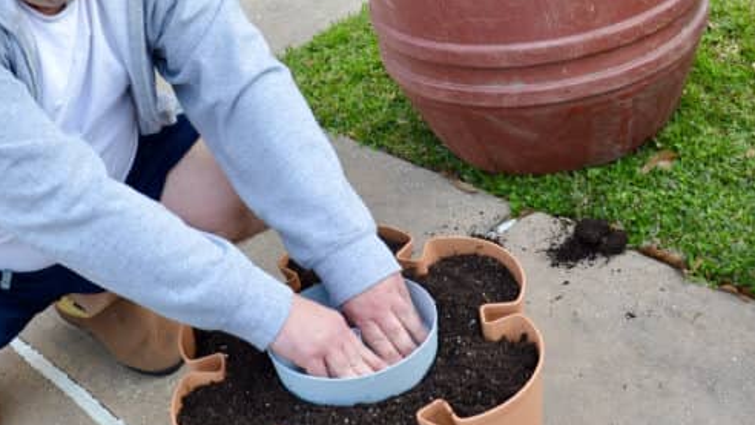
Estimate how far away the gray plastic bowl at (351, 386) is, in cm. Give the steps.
Endpoints: (270, 353), (437, 353)
True size ≈ 25.2 cm
Size in the image = 437 − 270 = 167 px
Focal length ≈ 1150 px
Distance from the camera = focal length × true size ÷ size in the image = 1150 × 25.2 ÷ 167 = 173.5 cm
